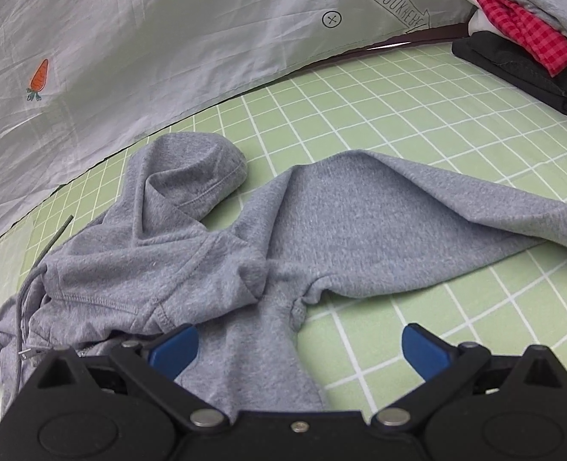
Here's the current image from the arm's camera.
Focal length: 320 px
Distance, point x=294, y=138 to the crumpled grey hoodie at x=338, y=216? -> It comes to 128 millimeters.
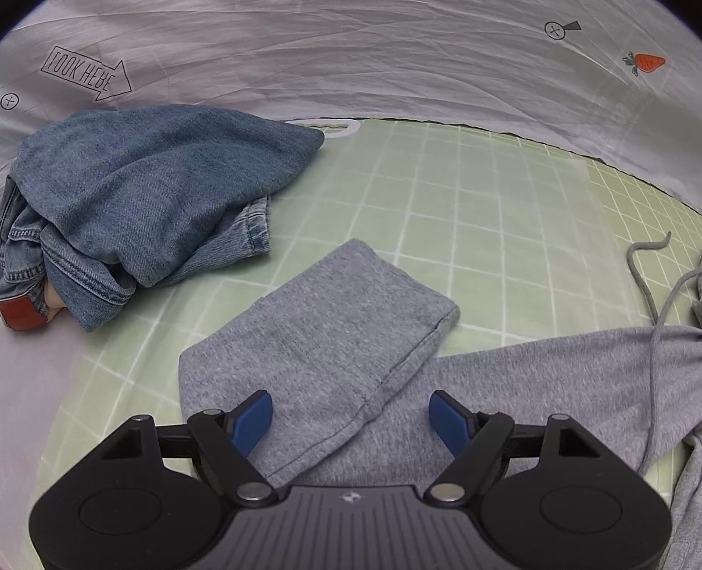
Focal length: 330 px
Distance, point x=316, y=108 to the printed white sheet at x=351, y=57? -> It comes to 82 millimeters.
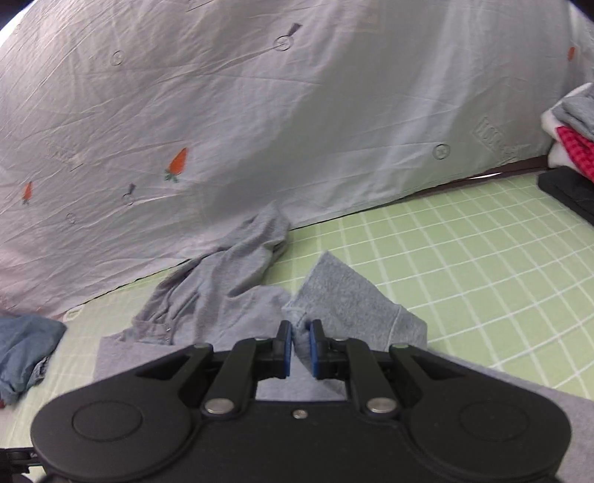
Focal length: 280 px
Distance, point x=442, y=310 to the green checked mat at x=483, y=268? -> It comes to 83 millimeters.
